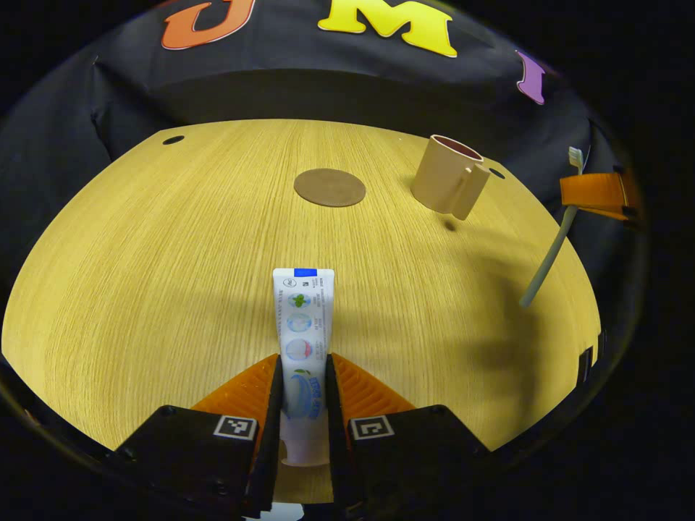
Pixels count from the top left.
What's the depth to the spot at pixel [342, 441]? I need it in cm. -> 5.9 cm.
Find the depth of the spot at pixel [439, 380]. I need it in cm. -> 14.8 cm.
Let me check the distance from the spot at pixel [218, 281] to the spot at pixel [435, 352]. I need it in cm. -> 18.6 cm.
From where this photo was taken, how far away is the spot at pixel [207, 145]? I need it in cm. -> 30.9 cm.
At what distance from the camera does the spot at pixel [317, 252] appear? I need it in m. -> 0.201 m.
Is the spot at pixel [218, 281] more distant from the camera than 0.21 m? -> No.
